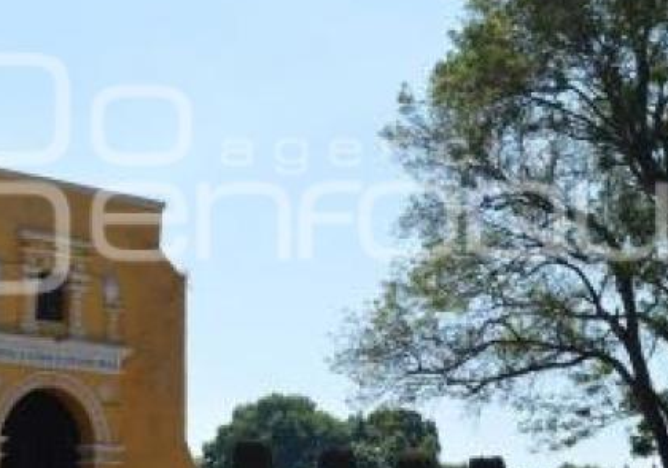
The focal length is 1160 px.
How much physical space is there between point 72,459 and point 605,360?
1212cm

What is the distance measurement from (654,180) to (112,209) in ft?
41.6

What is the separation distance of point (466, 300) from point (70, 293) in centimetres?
913

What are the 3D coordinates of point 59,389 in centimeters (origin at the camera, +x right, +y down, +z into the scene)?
(-615, 348, 2595)

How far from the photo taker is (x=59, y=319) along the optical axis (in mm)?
26643

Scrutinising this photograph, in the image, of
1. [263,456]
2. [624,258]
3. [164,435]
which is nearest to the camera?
[624,258]

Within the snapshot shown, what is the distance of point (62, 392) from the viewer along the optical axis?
1031 inches

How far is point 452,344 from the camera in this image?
961 inches

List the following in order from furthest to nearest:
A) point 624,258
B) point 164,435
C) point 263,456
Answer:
point 263,456 → point 164,435 → point 624,258

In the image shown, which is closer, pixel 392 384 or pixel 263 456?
pixel 392 384

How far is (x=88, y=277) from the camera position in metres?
27.1

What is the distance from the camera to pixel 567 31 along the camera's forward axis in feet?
75.6

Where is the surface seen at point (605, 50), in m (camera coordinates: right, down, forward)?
(5.37, -3.66, 23.30)

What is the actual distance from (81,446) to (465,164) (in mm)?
10699

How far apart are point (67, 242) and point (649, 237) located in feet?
42.1

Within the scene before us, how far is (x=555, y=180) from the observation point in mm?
24249

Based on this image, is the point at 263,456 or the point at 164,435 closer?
the point at 164,435

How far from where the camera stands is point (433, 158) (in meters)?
25.0

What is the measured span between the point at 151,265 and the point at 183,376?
283cm

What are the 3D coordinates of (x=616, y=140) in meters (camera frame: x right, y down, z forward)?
(5.71, -1.90, 23.93)

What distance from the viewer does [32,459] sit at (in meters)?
26.5

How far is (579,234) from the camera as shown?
23.9 meters
